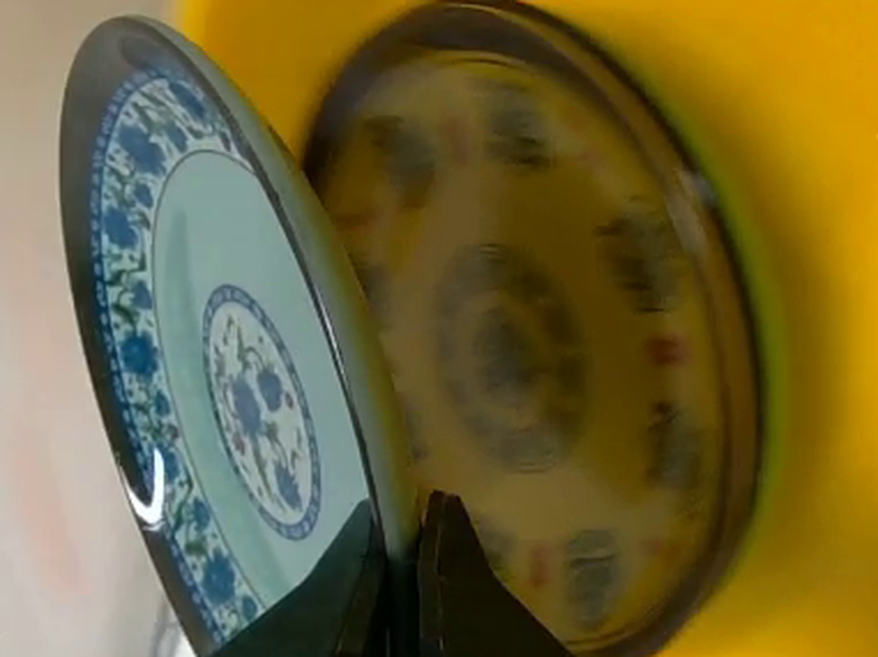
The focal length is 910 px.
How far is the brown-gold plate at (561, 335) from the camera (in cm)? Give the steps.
Real span ≈ 13.0 cm
Edges: (443, 1), (674, 633)
Span in pixels = √((674 − 443)² + (633 − 1)²) = 673 px
Distance from the camera = focal length × real span / span in pixels = 910 × 13.0 / 673 = 17.6 cm
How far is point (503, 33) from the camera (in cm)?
16.5
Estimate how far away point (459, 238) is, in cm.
19.9
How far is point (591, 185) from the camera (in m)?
0.168
